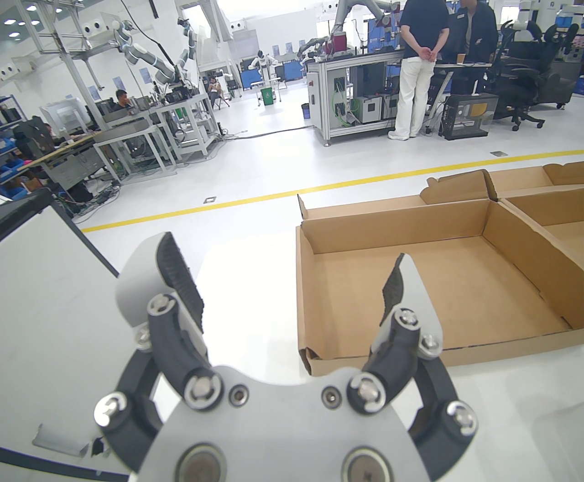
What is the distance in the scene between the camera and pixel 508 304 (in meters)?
0.259

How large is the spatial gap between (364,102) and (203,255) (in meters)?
2.690

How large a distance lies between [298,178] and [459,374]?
2.355m

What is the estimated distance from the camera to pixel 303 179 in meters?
2.376

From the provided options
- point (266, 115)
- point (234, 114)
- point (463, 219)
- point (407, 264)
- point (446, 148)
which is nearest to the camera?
point (407, 264)

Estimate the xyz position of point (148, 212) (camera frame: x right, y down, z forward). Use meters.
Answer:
(-1.559, -0.365, 2.443)

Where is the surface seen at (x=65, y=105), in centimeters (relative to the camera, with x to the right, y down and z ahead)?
(-326.8, -205.5, 293.4)

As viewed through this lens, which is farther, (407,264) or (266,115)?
(266,115)

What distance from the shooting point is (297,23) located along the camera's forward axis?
424.2 cm

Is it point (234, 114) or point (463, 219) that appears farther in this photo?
point (234, 114)

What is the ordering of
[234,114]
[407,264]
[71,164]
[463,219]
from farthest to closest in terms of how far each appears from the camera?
1. [234,114]
2. [71,164]
3. [463,219]
4. [407,264]

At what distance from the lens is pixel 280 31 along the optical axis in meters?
4.423

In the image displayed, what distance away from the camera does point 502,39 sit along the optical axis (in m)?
2.111

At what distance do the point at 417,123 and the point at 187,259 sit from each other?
9.888 feet

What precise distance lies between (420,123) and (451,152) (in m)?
0.613

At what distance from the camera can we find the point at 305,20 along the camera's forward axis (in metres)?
4.177

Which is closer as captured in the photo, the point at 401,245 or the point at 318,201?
the point at 401,245

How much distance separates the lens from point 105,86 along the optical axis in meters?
3.687

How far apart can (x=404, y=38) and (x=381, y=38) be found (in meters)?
1.242

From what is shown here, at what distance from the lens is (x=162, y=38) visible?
12.931ft

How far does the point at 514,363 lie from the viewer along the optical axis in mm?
212

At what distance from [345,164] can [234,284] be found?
7.999ft

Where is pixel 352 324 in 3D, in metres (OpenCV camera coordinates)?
(0.089, 0.105, 0.283)
